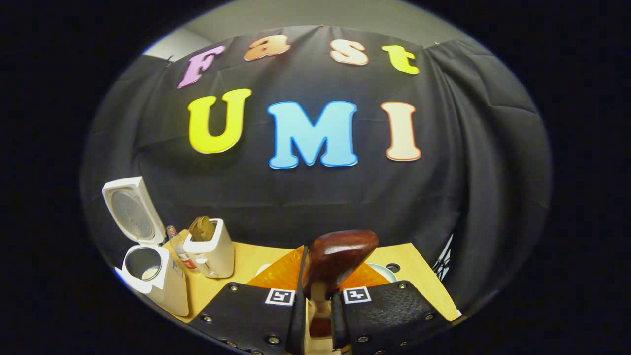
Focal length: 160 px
what's the real distance the spoon @ (340, 256) to pixel (298, 238) Roughly 67.6 cm in a straight line.
How far away does the spoon @ (340, 256) sit from the point where this was shot? I'd estimate 5.8 cm.
If you measured from the camera, would pixel (396, 289) or pixel (297, 76) be closer? That's pixel (396, 289).
40 cm — is pixel (370, 176) closer than that to the camera? True or false? false
